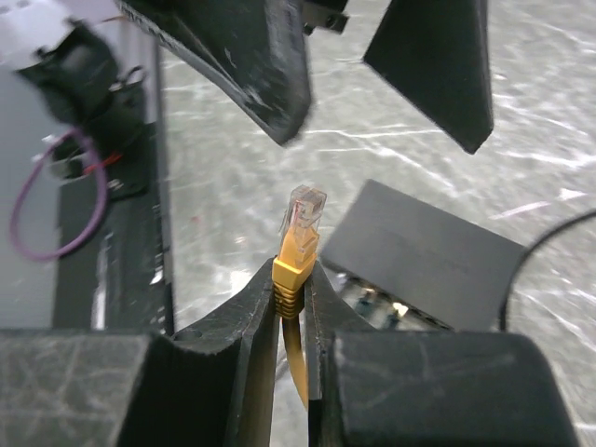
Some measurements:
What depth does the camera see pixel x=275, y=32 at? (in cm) 8.1
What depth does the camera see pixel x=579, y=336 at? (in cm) 30.7
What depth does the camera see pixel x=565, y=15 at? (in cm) 49.2
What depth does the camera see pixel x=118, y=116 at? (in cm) 44.5
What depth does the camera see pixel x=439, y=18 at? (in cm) 14.5
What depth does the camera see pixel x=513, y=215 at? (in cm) 36.7
